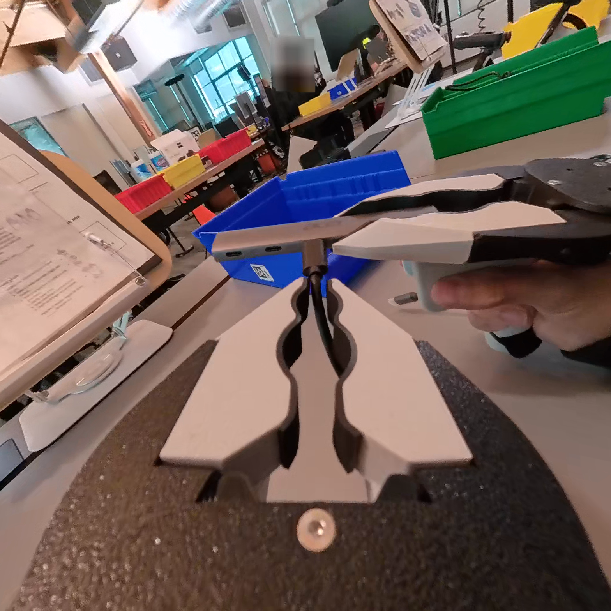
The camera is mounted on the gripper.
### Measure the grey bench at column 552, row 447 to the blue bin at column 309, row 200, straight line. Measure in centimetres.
52.3 cm

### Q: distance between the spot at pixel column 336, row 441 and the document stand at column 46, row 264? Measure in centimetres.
46.0 cm

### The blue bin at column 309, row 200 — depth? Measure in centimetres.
59.6 cm

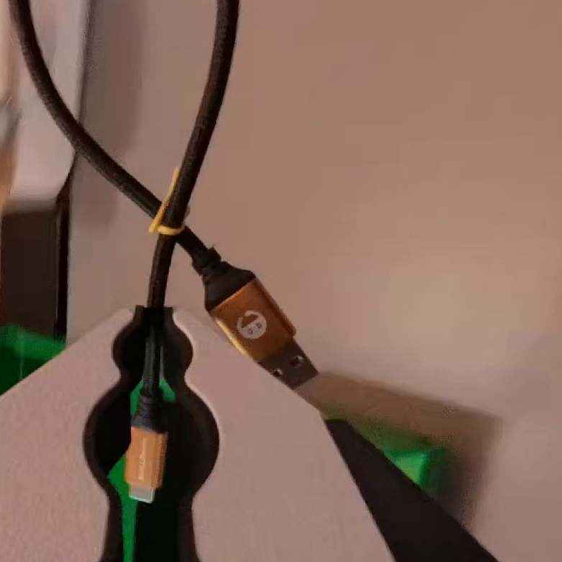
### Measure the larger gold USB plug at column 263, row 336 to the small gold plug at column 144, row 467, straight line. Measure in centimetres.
4.4 cm

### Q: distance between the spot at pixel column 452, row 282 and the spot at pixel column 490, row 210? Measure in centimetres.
3.7 cm

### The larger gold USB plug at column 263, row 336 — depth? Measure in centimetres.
14.6 cm

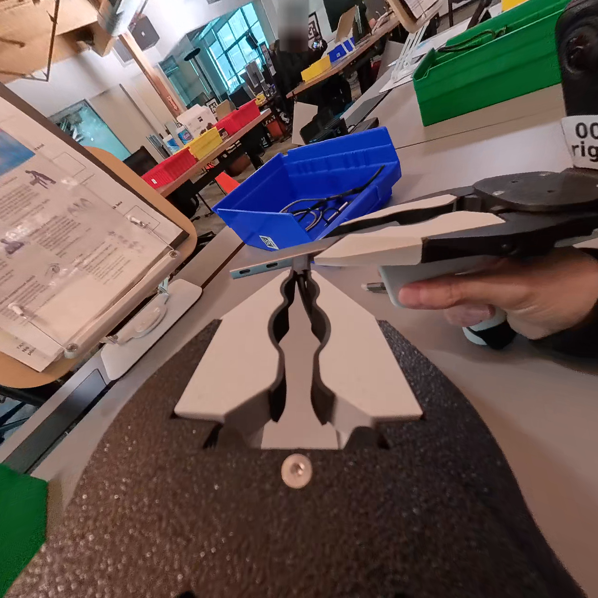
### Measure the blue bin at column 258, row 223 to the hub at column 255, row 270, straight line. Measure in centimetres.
25.4 cm

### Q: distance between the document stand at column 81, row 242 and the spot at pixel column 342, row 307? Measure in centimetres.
45.1 cm

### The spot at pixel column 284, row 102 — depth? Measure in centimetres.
322.6 cm

